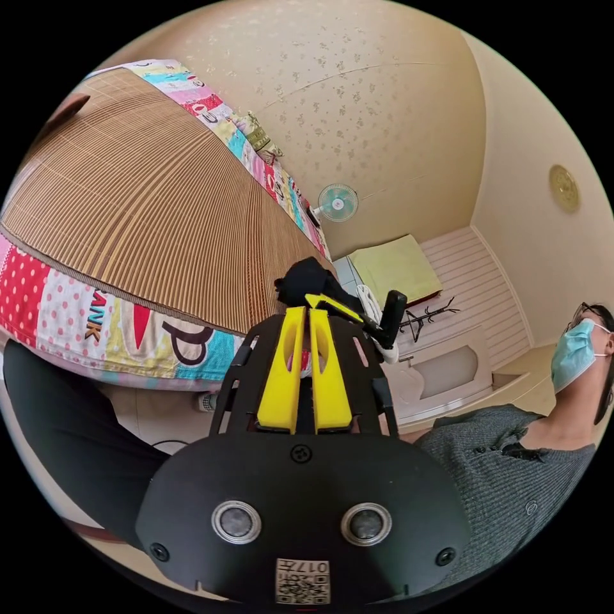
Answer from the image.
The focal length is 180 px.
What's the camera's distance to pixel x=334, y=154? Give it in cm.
139 centimetres
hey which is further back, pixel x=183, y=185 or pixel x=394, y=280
pixel x=394, y=280
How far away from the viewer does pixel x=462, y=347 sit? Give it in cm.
215 centimetres
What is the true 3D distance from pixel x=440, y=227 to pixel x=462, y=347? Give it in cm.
204 centimetres
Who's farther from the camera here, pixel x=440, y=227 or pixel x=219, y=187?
pixel x=440, y=227
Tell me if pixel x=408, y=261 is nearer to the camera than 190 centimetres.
no
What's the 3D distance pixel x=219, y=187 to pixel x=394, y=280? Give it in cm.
253 centimetres
